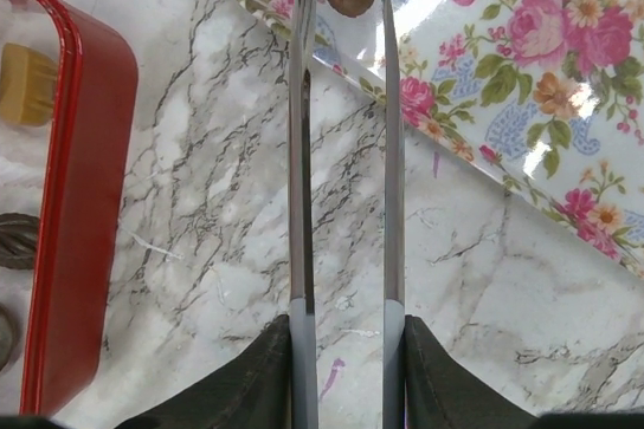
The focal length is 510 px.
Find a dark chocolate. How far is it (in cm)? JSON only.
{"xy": [6, 234], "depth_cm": 22.2}
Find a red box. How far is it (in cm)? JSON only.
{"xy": [96, 78], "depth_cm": 19.5}
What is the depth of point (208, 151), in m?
0.241
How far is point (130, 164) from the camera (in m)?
0.240
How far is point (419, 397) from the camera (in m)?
0.098
